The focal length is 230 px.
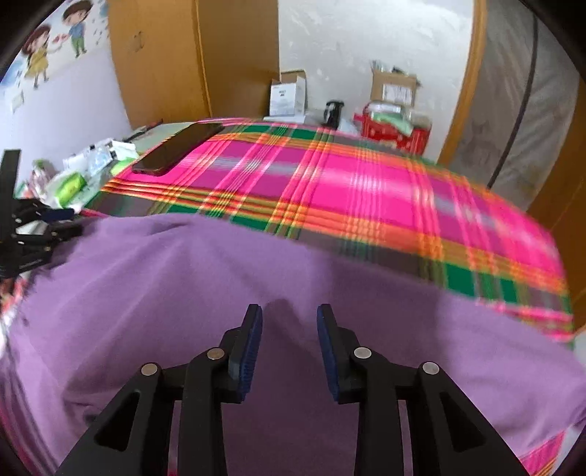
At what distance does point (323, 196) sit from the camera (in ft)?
0.73

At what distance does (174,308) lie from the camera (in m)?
0.13

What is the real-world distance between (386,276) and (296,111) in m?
1.12

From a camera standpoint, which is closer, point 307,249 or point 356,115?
point 307,249

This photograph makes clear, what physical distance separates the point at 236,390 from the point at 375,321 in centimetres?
10.4

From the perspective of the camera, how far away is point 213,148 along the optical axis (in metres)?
0.29

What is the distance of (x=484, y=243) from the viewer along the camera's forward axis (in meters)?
0.19

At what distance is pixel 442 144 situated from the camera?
84.8cm

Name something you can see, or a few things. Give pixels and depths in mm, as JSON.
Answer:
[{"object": "phone", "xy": [180, 147], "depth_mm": 293}, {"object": "plaid bed cover", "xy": [366, 190], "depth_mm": 229}, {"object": "pink plaid cloth", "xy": [348, 190], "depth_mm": 228}, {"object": "purple cloth", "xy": [220, 304], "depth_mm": 140}]

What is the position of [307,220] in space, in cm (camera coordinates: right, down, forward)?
(1.4, -2.7, 20.2)

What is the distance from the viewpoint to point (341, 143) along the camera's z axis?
0.968 ft

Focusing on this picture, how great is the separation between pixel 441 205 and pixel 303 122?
93.8 cm

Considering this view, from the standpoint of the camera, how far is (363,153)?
280mm

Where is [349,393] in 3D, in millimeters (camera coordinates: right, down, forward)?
(20, 49, 65)

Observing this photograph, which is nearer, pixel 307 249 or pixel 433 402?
pixel 433 402

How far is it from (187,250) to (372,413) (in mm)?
163

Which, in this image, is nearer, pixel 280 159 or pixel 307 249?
pixel 307 249

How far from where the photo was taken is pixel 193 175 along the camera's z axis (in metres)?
0.25
